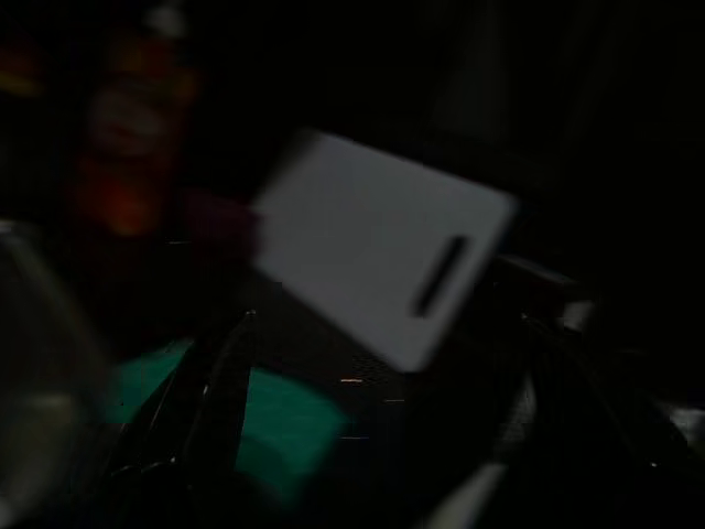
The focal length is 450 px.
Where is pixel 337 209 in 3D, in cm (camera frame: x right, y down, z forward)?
(-1.7, -5.9, 54.1)

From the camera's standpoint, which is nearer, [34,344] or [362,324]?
[34,344]

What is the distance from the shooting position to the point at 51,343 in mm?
310

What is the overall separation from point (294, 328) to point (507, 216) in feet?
0.802

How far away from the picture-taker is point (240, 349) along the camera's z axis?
93mm

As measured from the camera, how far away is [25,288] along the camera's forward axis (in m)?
0.360

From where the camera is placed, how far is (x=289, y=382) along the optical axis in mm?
282

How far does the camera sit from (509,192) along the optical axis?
0.473m

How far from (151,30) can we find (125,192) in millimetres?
168

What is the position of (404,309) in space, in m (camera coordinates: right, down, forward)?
(0.056, 0.053, 0.464)

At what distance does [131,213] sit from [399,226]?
11.53 inches

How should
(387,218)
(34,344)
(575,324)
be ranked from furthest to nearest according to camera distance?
(387,218)
(575,324)
(34,344)

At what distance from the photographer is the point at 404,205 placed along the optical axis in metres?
0.503

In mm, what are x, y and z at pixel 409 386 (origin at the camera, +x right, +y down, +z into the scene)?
(56, 124, 428)

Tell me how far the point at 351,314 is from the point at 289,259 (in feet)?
0.378

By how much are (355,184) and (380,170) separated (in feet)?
0.116

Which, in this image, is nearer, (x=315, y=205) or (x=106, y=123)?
(x=106, y=123)

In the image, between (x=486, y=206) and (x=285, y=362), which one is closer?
(x=285, y=362)

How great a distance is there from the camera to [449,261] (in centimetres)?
46.1

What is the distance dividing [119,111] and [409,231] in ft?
1.080

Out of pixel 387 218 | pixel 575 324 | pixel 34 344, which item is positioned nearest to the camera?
pixel 34 344

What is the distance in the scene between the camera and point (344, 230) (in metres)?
0.527

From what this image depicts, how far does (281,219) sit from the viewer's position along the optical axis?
1.879 feet
